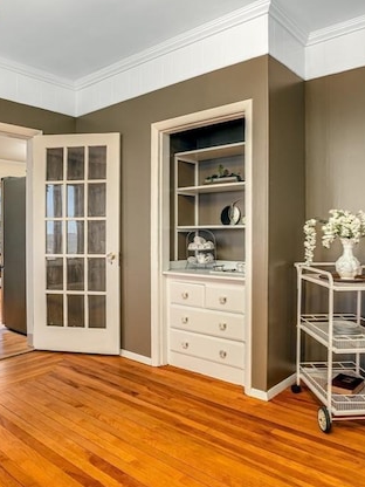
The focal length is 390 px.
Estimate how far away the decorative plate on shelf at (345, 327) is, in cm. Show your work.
Opposite edges: (333, 328), (359, 328)
Physical size: about 18.4 cm
Size in the image = 359 - 333 = 26 px
Depth = focal length * physical size / size in the image = 390 * 18.4 / 26 = 276.0 cm
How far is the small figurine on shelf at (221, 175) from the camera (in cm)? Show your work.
Opposite edges: (203, 181), (243, 178)
Physical size: about 35.0 cm
Size in the image = sqrt((243 - 203)^2 + (181 - 178)^2) = 40 px
Depth = focal length * physical size / size in the image = 390 * 35.0 / 40 = 341.2 cm
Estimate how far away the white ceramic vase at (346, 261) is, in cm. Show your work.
Opposite edges: (348, 238), (348, 280)
Physical size: about 27.3 cm
Size in the image = 280 - 238 = 42 px
Depth = focal length * physical size / size in the image = 390 * 27.3 / 42 = 253.5 cm
